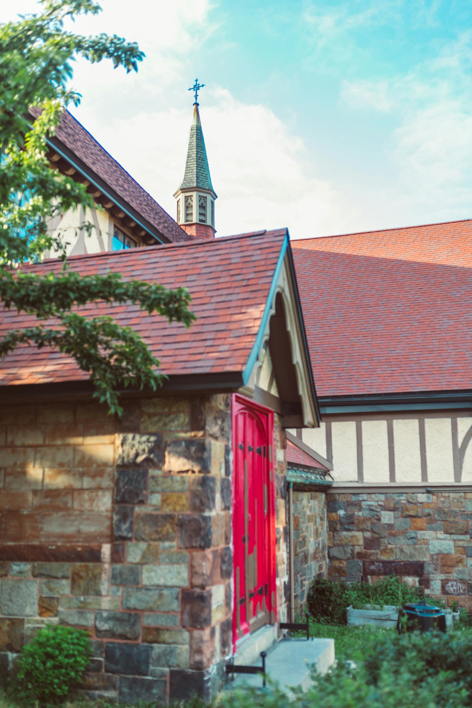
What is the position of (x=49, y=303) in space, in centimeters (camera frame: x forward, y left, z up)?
(497, 146, 39)

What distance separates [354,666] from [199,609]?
3.21 meters

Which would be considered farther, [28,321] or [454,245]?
[454,245]

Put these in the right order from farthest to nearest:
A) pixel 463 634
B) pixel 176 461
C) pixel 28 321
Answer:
pixel 463 634, pixel 28 321, pixel 176 461

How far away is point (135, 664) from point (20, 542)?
1545 millimetres

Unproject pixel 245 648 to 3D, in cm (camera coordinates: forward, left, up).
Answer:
(634, -9, -293)

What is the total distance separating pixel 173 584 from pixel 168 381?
5.67 feet

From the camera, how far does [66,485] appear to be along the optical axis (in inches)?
233

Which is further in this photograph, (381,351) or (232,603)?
(381,351)

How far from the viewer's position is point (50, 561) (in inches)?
229

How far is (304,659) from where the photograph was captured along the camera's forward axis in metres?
6.39

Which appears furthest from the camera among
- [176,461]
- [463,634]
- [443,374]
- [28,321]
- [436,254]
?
[436,254]

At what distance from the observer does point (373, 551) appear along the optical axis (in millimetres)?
12625

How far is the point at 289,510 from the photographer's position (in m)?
10.2

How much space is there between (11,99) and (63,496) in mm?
3416

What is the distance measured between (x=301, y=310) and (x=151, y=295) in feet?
8.98

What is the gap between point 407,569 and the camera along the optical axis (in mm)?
12359

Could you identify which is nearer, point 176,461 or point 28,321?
point 176,461

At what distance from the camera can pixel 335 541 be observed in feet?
42.6

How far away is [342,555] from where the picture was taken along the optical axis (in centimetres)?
1288

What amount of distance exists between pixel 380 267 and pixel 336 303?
178 centimetres

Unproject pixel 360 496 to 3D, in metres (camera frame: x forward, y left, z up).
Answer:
(13.01, -2.54, -2.91)

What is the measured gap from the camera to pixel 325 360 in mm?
14469
